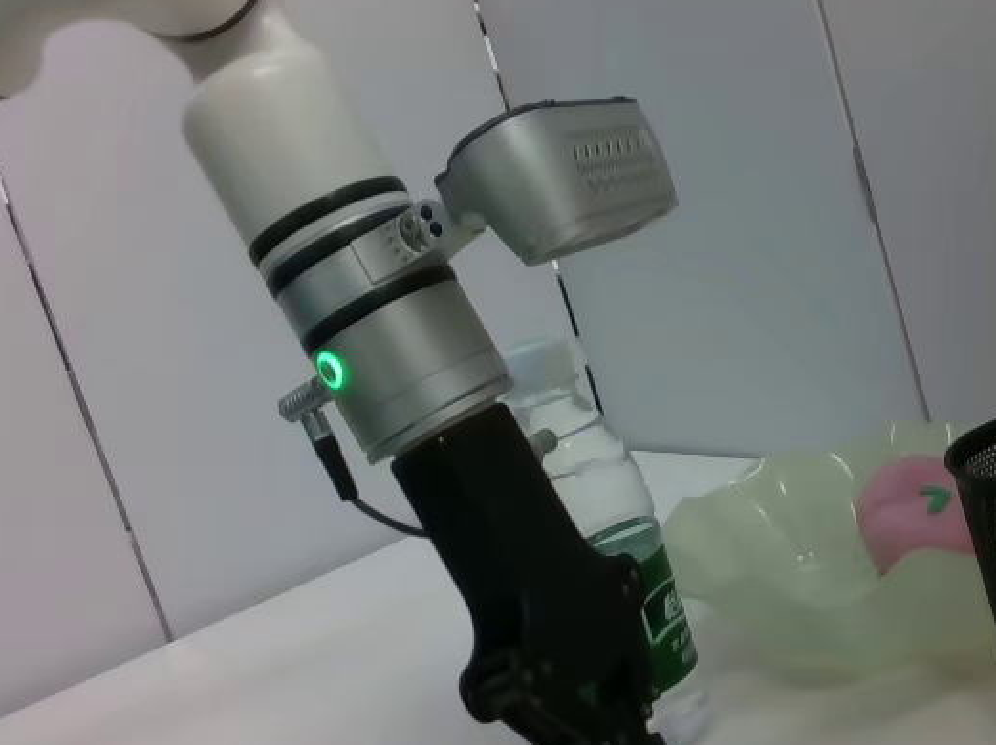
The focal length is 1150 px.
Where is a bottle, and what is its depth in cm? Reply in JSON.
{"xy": [595, 476], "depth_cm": 47.0}
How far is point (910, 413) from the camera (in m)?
0.731
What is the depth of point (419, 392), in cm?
34.9
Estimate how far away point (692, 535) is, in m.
0.590
